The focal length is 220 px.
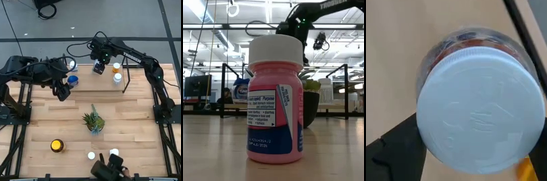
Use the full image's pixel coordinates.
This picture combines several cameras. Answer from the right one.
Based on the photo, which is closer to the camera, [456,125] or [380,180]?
[380,180]

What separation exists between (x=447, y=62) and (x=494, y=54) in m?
0.017

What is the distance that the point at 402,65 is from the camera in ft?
0.710

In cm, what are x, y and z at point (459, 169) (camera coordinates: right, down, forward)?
(0.1, 3.2, 9.1)

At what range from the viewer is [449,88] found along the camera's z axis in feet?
0.266

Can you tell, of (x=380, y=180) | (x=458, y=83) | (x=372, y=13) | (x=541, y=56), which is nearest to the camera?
(x=380, y=180)

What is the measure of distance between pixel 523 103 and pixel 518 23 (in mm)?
167

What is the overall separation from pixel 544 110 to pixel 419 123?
4.8cm

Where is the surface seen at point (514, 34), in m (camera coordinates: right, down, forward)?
(0.058, -0.056, 0.218)

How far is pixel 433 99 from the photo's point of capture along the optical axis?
82 mm

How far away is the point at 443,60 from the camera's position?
8.4 centimetres

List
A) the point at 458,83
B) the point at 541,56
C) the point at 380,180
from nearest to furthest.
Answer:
1. the point at 380,180
2. the point at 458,83
3. the point at 541,56

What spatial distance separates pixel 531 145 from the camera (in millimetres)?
87

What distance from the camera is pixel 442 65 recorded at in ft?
0.263

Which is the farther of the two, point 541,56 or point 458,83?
point 541,56

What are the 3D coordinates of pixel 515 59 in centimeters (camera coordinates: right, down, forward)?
(2.3, -1.2, 8.5)

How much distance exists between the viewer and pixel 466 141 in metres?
0.087

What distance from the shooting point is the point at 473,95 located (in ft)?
0.267

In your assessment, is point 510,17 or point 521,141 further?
point 510,17

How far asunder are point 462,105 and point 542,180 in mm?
45

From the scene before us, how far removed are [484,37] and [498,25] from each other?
0.125 m

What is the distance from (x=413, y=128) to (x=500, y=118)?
1.31 inches

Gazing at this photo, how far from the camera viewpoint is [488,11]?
21.4 cm
